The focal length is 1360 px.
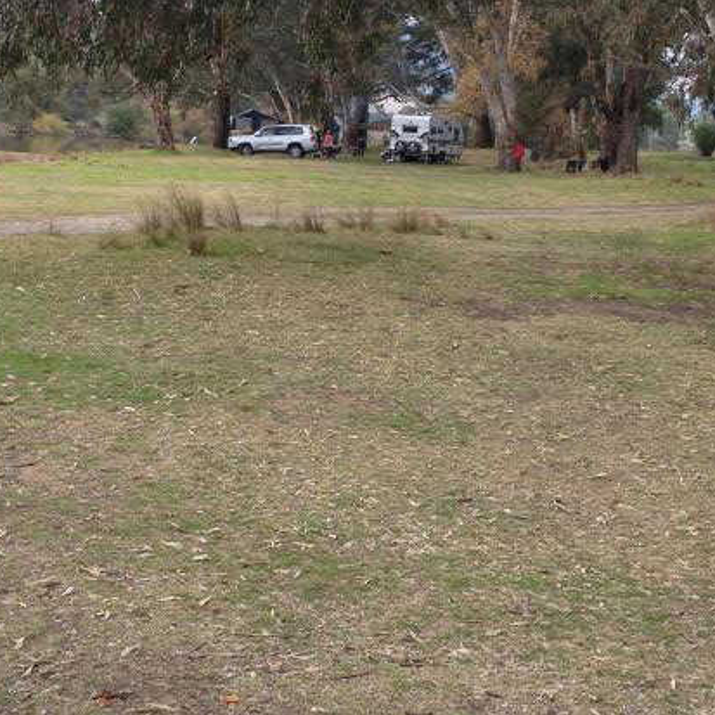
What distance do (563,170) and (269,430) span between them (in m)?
40.9

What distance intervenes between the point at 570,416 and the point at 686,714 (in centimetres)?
346

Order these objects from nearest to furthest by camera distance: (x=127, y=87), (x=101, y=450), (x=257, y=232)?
(x=101, y=450)
(x=257, y=232)
(x=127, y=87)

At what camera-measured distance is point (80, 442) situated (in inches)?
240

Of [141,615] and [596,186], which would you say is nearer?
[141,615]

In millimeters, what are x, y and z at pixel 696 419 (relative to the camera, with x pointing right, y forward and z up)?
(1765, 7135, -321)

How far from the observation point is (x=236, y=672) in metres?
3.82

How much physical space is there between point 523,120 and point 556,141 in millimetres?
2099

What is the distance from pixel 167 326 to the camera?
9143 millimetres

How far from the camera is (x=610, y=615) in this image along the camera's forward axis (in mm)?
4388

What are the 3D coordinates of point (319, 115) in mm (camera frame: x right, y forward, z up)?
(-1890, 66823, 12003)

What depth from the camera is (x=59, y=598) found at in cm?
429

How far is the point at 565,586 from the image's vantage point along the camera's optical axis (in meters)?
4.65

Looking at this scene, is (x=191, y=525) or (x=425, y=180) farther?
(x=425, y=180)

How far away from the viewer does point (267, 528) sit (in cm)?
505

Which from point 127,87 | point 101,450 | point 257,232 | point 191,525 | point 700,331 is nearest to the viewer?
point 191,525

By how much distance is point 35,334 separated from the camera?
859 centimetres

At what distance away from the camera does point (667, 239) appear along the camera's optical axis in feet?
58.9

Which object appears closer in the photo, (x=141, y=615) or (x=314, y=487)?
(x=141, y=615)

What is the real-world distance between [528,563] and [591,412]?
2.46 m

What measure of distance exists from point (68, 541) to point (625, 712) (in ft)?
6.75

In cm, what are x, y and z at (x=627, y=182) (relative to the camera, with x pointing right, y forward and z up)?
(696, 3479, 449)

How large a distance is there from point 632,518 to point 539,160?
56.8 meters
